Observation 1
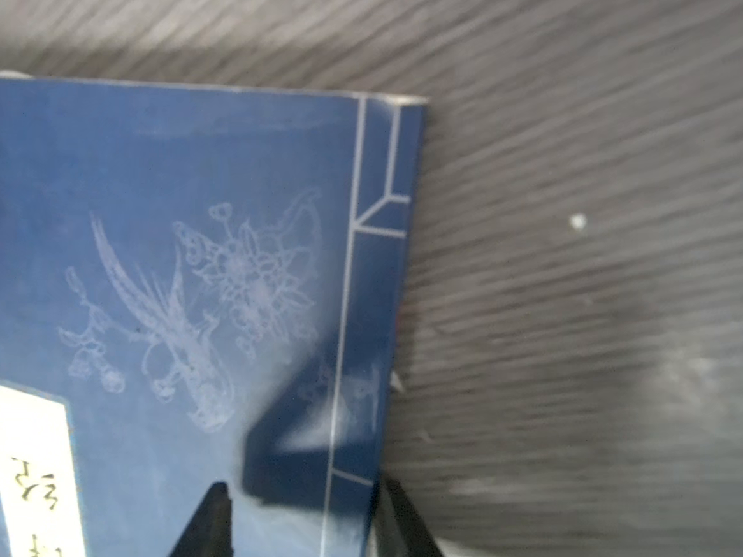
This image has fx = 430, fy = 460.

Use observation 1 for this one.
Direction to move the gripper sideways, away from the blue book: right.
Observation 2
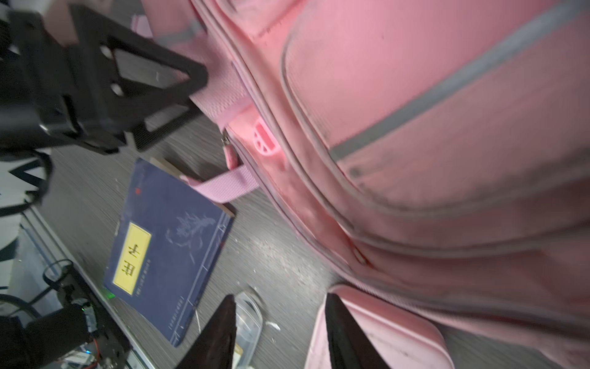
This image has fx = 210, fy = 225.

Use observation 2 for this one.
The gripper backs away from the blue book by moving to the right.
